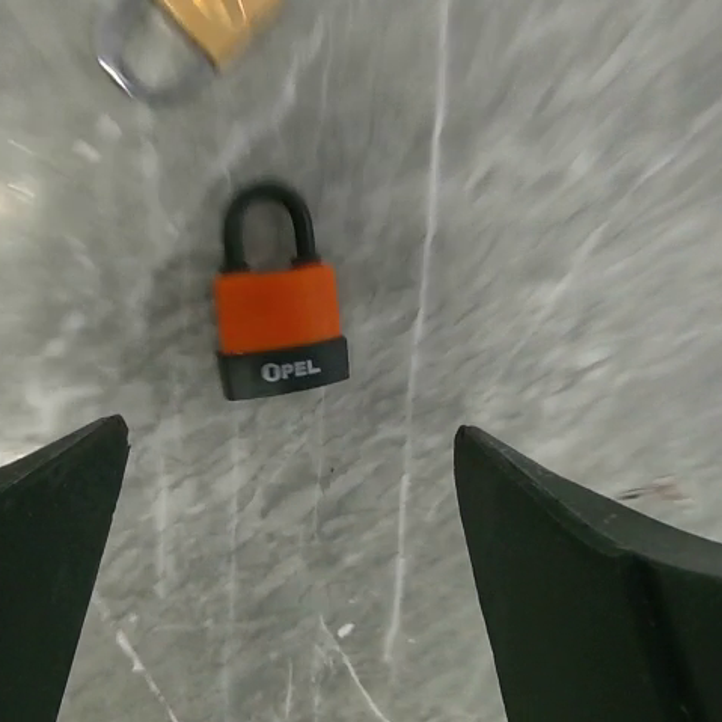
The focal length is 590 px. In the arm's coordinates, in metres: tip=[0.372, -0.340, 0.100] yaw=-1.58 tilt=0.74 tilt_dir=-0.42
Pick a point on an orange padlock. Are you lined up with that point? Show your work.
Orange padlock: at (279, 309)
Spot straight below the gripper: (239, 382)
Offset right in the image ~ 0.015 m
Offset up in the image ~ 0.024 m
Image right, in the arm's axes = (cos(yaw), sin(yaw)) = (cos(-1.58), sin(-1.58)) = (-0.009, -1.000)
Image up, in the arm's axes = (-sin(yaw), cos(yaw)) = (1.000, -0.009)
Move = offset right * image right + offset up * image up = 0.015 * (-0.009, -1.000) + 0.024 * (1.000, -0.009) = (0.024, -0.015) m
New position = tip + move = (0.372, -0.340) + (0.024, -0.015) = (0.396, -0.355) m
Distance to move = sqrt(0.024**2 + (-0.015)**2) = 0.028 m
Lined up (within 0.02 m)? 0.028 >= 0.02, so no
